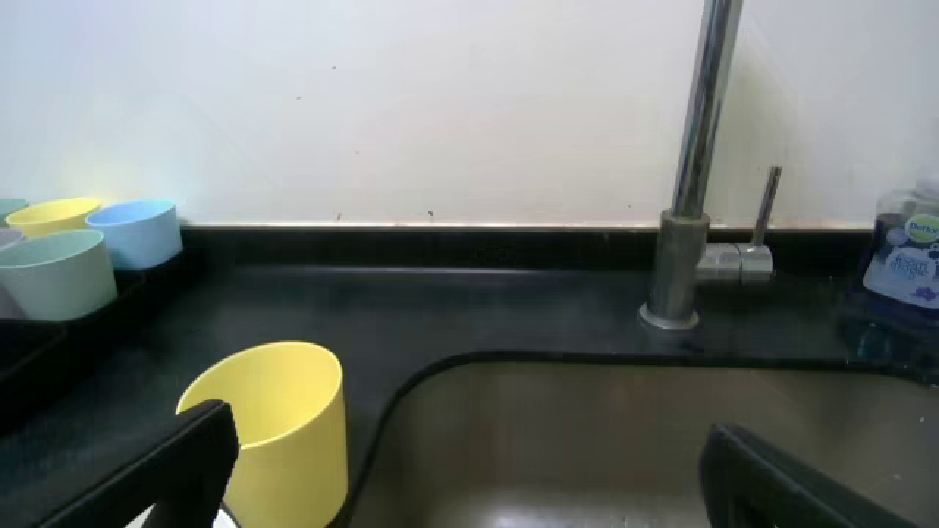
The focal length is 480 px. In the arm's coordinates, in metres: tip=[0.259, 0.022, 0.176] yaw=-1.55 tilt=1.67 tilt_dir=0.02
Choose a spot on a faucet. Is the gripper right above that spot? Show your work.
Faucet: pixel (702, 175)
Where the gripper would land: below the picture
Error right in the picture ≈ 0.137 m
Error up in the picture ≈ 0.254 m
Picture right, in the arm's axes = (cos(yaw), sin(yaw)) = (cos(-1.55), sin(-1.55)) = (0.021, -1.000)
Picture up, in the arm's axes = (-sin(yaw), cos(yaw)) = (1.000, 0.021)
Move = error right × picture right + error up × picture up = 0.137 × (0.021, -1.000) + 0.254 × (1.000, 0.021) = (0.257, -0.132) m
New position = tip + move = (0.259, 0.022) + (0.257, -0.132) = (0.516, -0.110) m
Length of the move = √(0.257² + (-0.132)²) = 0.289 m
Lined up (within 0.02 m)? 0.289 ≥ 0.02, so no
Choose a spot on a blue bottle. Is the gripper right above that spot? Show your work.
Blue bottle: pixel (905, 253)
Where the gripper would land: below the picture
Error right in the picture ≈ 0.296 m
Error up in the picture ≈ 0.263 m
Picture right, in the arm's axes = (cos(yaw), sin(yaw)) = (cos(-1.55), sin(-1.55)) = (0.021, -1.000)
Picture up, in the arm's axes = (-sin(yaw), cos(yaw)) = (1.000, 0.021)
Move = error right × picture right + error up × picture up = 0.296 × (0.021, -1.000) + 0.263 × (1.000, 0.021) = (0.269, -0.290) m
New position = tip + move = (0.259, 0.022) + (0.269, -0.290) = (0.528, -0.268) m
Length of the move = √(0.269² + (-0.290)²) = 0.396 m
Lined up (within 0.02 m)? 0.396 ≥ 0.02, so no
